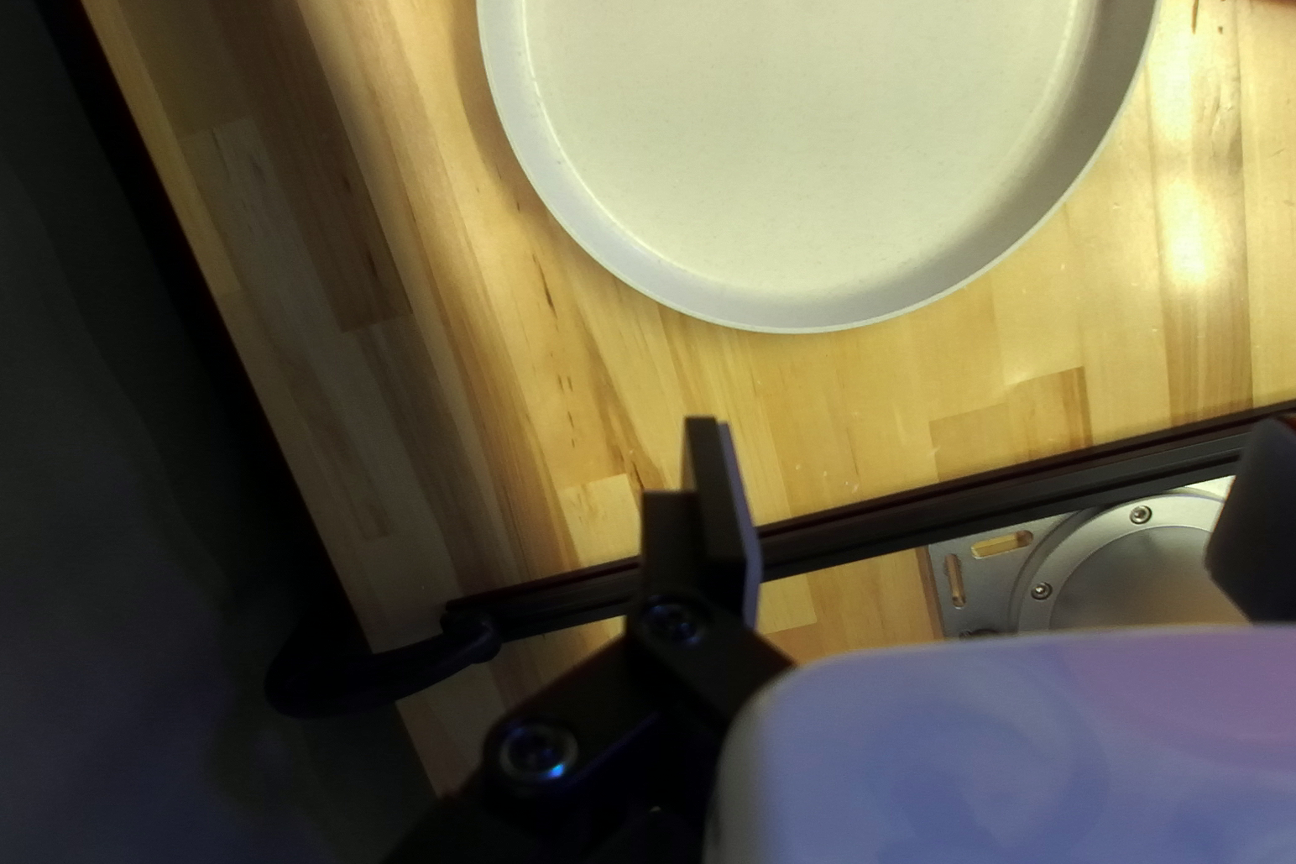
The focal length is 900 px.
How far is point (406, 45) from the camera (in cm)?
35.7
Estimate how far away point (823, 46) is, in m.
0.35
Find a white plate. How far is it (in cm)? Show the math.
Pixel: (801, 144)
Edge pixels: (518, 157), (1092, 157)
Span in the image = 1092 − 518 = 574 px
Physical span ≈ 22.5 cm
Distance = focal length × physical span / span in the image = 900 × 22.5 / 574 = 35.3 cm
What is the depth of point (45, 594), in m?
0.38
